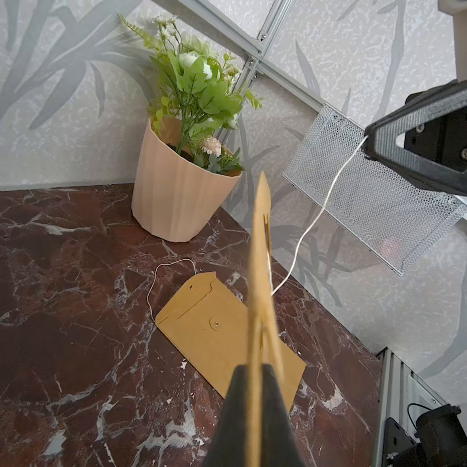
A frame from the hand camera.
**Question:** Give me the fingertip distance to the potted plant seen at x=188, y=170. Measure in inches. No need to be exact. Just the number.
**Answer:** 16

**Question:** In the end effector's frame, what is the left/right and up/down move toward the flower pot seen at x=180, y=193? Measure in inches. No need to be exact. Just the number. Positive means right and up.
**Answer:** -5, -3

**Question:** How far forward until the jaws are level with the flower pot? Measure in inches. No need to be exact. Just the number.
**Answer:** 16

